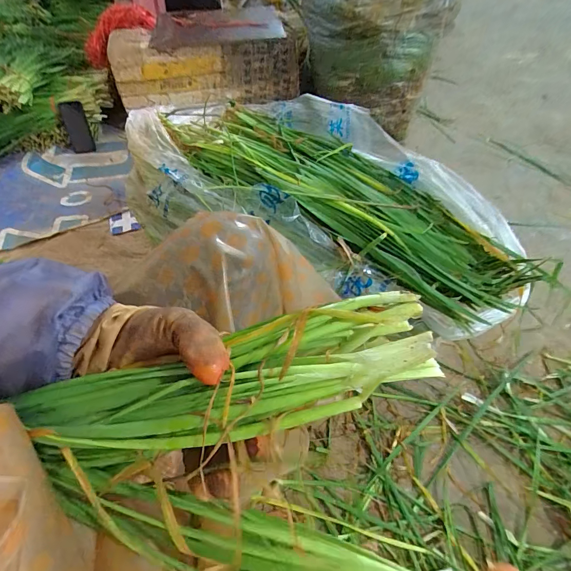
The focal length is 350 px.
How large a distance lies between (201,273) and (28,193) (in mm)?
1045

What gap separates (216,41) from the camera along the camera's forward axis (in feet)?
3.342

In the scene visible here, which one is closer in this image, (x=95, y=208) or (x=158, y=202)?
(x=158, y=202)

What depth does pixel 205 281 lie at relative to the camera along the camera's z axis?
0.280 metres

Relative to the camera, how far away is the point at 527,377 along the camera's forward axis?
2.207 feet

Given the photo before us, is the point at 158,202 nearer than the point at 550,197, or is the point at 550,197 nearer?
the point at 158,202

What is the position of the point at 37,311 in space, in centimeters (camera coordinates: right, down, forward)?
(-16.6, 1.7, 23.2)

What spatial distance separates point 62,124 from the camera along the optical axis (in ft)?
3.597

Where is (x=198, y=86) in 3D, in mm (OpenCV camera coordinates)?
(-275, -632, 1102)

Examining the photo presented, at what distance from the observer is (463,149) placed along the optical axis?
1153 millimetres

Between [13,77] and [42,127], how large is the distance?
15.7cm

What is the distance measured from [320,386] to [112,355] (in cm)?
15.2

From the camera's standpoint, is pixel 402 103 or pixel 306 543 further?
pixel 402 103

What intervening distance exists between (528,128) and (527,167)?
23.7 centimetres

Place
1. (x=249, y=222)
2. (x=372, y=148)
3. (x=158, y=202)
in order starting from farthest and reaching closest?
1. (x=372, y=148)
2. (x=158, y=202)
3. (x=249, y=222)

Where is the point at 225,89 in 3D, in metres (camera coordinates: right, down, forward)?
(-0.202, -0.664, 1.173)

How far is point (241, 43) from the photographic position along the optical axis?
1019mm

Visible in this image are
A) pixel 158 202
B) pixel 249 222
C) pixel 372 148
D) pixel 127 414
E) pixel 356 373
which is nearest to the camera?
pixel 356 373

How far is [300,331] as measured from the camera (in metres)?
0.201

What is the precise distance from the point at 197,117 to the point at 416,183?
38.9 cm

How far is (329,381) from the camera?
18.1cm

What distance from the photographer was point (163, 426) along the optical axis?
19.3cm

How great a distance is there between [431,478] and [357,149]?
0.569 meters
